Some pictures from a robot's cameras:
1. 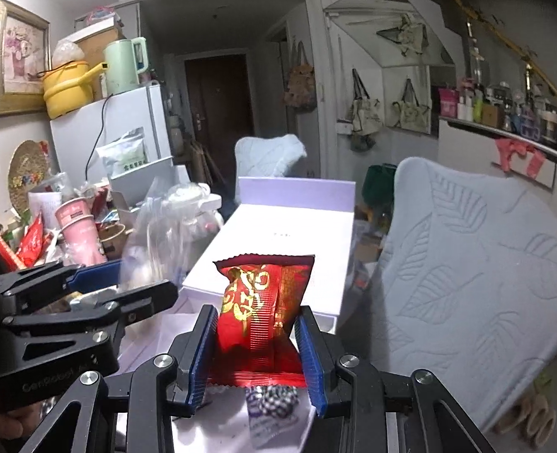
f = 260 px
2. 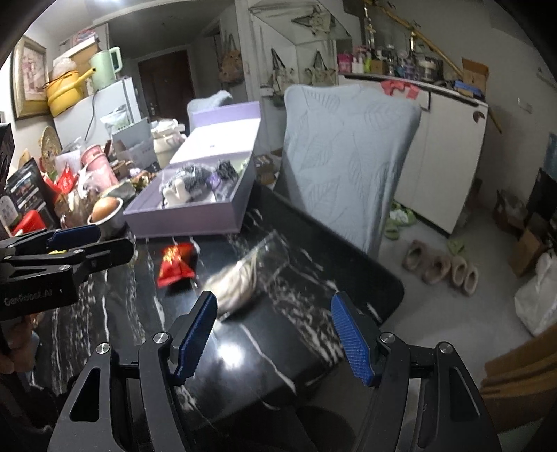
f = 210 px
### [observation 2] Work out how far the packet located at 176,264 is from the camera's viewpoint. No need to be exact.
259 millimeters

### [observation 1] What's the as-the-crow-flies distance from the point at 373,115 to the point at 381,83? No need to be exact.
336 millimeters

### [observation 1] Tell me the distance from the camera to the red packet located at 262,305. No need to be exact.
104 millimeters

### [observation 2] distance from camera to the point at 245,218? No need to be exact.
364 millimeters

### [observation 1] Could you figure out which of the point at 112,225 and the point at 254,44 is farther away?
the point at 254,44

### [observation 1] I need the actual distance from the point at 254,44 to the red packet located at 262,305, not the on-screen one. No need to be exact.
3946 millimeters

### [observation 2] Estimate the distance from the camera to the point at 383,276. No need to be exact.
245 millimeters

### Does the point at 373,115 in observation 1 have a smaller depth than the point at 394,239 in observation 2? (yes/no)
no

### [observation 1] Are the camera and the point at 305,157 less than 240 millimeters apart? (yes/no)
no

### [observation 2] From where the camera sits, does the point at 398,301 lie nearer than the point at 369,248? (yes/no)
yes

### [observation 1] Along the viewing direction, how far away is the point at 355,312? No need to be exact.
516 millimeters

